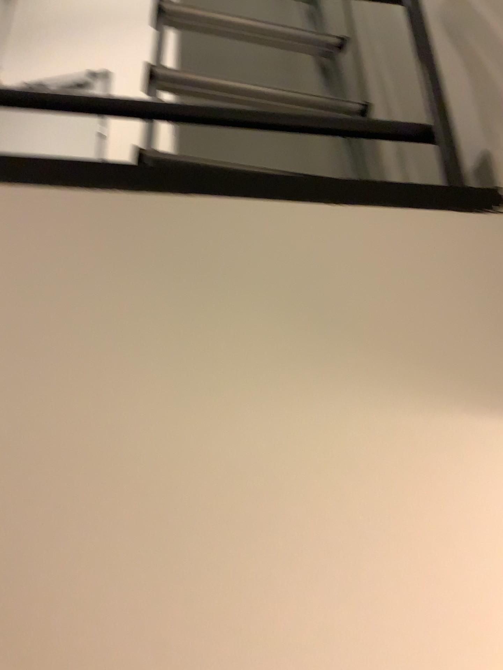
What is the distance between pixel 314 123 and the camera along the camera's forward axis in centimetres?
95

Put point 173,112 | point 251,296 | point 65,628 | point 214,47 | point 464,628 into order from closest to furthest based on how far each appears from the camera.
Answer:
point 65,628 < point 464,628 < point 251,296 < point 173,112 < point 214,47

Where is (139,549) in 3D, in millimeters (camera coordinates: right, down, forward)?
(-117, 232, 587)

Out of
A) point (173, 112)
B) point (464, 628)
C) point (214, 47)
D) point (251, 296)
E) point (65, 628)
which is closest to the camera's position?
point (65, 628)

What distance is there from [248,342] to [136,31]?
3.51m

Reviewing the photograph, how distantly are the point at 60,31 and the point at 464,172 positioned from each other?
3.65m

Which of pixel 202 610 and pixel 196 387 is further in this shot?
pixel 196 387

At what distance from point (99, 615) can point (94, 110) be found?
2.40ft

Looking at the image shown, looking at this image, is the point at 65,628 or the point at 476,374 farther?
the point at 476,374

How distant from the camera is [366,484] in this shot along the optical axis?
0.65 metres

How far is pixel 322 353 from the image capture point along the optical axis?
71cm

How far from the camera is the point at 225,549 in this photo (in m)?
0.60

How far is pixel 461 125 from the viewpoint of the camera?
989 millimetres

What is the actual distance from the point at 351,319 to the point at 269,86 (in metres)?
1.01

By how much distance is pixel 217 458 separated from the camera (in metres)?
0.64

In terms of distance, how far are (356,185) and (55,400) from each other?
54cm

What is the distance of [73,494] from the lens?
59 cm

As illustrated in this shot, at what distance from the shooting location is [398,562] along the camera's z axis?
24.4 inches

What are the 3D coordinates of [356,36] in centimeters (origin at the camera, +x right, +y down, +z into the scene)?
(28, -77, 148)

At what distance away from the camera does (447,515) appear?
650 millimetres

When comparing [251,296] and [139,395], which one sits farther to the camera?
[251,296]

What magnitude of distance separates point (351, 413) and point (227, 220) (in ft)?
1.02

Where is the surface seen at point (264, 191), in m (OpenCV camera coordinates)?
(0.02, -0.20, 0.82)
